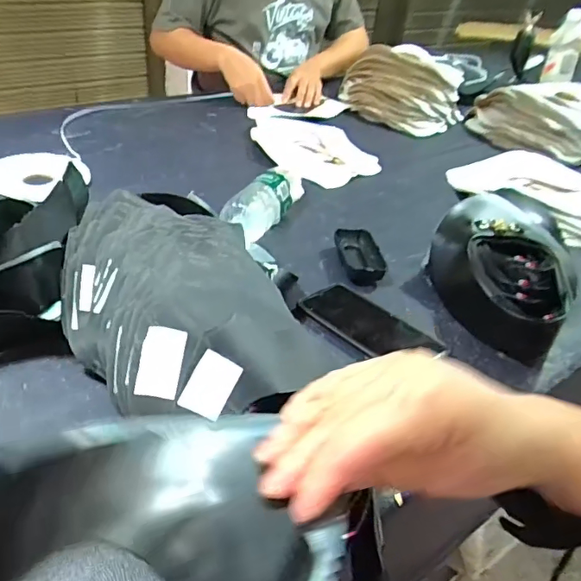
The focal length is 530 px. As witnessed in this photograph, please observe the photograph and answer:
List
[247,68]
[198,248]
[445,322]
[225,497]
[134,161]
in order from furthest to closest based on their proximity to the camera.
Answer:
[247,68]
[134,161]
[445,322]
[198,248]
[225,497]

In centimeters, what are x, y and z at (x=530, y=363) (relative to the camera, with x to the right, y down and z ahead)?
(25.1, 7.6, 56.1)

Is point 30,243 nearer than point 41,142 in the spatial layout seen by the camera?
Yes

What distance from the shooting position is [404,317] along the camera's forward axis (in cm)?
60.4

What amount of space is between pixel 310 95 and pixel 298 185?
0.513m

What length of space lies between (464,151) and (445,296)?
62.6cm

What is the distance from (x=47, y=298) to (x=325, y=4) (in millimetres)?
1256

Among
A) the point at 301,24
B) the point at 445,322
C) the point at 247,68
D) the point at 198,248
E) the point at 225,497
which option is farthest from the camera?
the point at 301,24

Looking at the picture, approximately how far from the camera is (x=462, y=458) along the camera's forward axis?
212mm

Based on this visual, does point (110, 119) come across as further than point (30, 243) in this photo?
Yes

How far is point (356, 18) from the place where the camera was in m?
1.508

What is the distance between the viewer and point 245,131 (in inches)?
43.73

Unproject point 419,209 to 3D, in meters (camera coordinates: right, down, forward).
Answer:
(0.212, -0.133, 0.882)

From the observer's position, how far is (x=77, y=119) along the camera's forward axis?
0.999 m

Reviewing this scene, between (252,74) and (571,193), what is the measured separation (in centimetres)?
70.3

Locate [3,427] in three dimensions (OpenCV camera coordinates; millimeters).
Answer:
(-239, 114, 432)

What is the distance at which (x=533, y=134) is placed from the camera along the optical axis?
3.669 ft

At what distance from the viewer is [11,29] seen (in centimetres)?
191.0

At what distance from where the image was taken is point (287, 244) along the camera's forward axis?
0.754m

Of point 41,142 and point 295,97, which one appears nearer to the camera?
point 41,142

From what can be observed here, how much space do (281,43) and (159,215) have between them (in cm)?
99.9

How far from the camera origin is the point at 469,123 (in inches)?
50.50

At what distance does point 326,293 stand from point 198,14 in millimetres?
982
